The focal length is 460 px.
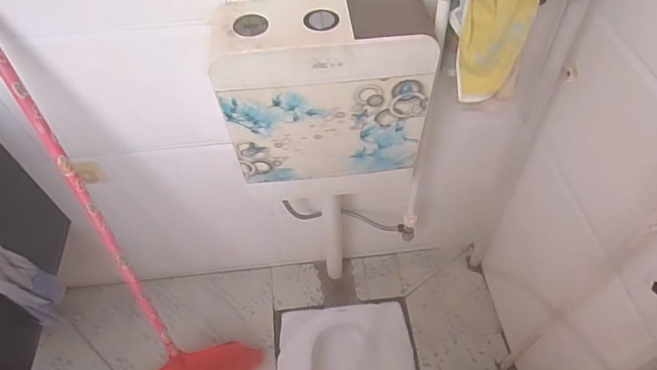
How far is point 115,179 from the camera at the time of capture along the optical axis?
1.096 m

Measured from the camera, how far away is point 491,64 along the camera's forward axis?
0.742 metres

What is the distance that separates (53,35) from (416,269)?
1154mm

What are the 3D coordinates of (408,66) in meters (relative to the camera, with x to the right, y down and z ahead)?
(0.129, -0.190, 0.728)

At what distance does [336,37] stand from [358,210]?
624 millimetres

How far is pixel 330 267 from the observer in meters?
1.437

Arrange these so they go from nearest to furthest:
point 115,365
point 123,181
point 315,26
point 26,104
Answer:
point 315,26, point 26,104, point 123,181, point 115,365

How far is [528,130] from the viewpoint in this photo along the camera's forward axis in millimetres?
933

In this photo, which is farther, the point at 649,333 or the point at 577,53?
the point at 577,53

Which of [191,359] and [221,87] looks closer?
[221,87]

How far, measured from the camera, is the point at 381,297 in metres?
1.448

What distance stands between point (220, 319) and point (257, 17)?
992 mm

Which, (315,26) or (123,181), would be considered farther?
(123,181)

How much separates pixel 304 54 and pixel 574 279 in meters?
0.740

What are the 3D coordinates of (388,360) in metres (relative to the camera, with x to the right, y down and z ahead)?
(0.180, 0.527, 1.373)

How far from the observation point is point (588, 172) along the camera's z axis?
0.841m

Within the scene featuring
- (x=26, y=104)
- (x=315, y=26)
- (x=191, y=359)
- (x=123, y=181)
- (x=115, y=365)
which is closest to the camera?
(x=315, y=26)

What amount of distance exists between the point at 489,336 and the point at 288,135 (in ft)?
3.070

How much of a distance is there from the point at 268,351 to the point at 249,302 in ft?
0.546

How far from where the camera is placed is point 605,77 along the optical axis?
29.95 inches

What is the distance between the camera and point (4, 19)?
2.477ft

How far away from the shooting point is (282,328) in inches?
55.34

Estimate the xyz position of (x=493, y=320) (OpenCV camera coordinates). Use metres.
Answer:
(0.501, 0.412, 1.377)
